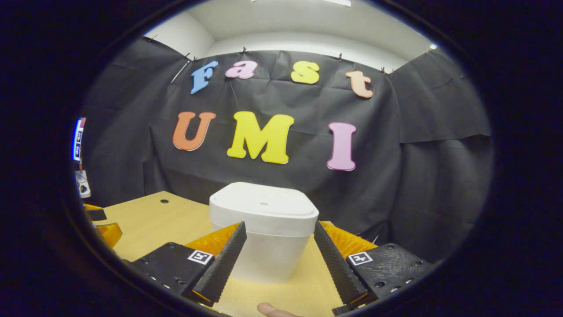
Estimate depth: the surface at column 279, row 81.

780 mm

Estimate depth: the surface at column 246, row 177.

757 mm

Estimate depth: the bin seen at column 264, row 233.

198 mm

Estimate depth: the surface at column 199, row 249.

72 mm

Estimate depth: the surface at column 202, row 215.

581 mm

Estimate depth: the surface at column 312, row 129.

759 mm

